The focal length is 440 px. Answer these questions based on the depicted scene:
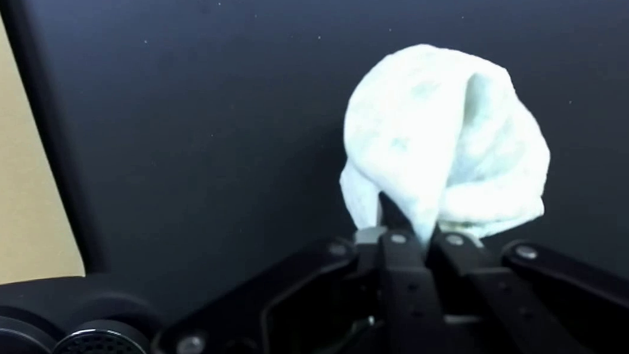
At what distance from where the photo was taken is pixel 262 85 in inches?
14.19

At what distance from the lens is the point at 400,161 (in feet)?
0.470

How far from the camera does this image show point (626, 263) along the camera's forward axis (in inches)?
16.89

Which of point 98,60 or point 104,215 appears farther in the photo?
point 104,215

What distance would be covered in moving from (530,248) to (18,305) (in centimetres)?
43.3

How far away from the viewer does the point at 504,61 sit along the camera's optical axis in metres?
0.369

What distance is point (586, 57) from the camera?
37.3cm

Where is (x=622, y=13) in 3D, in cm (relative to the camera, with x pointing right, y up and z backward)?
(26.2, 13.9, -36.5)

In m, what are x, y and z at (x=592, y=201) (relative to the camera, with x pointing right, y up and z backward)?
(0.264, -0.023, -0.409)

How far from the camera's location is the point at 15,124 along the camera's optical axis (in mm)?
351

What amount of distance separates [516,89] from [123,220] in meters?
0.359

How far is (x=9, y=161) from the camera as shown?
0.358m

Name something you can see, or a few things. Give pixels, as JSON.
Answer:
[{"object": "cloth", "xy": [411, 118]}]

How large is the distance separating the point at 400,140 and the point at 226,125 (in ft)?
0.808

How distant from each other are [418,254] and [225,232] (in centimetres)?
29.4

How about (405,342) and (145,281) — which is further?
(145,281)

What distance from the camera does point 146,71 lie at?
35.2 cm

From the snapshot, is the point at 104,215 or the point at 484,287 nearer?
the point at 484,287
